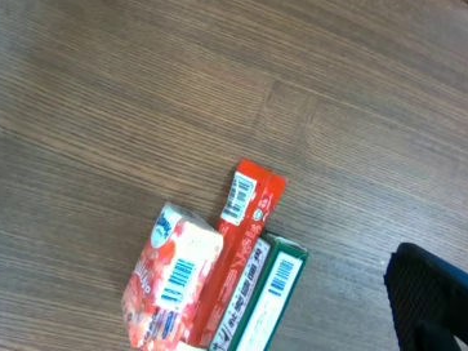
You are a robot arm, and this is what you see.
1. Tell me the gap between the fingertips and the red stick packet seen at (257, 189).
19 centimetres
